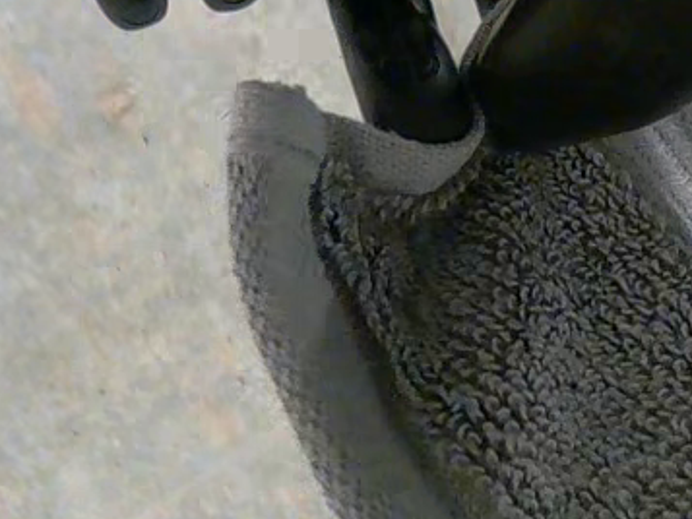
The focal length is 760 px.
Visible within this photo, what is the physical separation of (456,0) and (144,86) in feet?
0.91

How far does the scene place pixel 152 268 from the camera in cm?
62.8

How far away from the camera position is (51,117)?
0.61 meters

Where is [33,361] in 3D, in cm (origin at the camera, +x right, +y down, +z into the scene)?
(-23.2, 7.6, 61.6)

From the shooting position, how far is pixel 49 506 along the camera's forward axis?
0.62 meters

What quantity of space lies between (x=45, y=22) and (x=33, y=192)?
0.13 metres

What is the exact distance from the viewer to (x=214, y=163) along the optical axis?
63.6 centimetres

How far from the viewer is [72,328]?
0.62 metres

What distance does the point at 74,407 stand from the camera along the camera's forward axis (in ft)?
2.04

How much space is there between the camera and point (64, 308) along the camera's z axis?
0.62 m

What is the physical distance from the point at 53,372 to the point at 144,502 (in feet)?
0.40

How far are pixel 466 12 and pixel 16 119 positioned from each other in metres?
0.38

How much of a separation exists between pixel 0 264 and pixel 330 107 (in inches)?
11.05

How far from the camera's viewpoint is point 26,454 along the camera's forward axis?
0.61 m

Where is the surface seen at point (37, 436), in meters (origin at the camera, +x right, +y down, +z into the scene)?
(-0.229, 0.133, 0.617)

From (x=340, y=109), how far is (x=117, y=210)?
197 mm

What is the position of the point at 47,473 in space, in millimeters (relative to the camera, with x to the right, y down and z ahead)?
(-222, 161, 618)

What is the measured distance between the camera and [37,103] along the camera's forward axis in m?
0.61
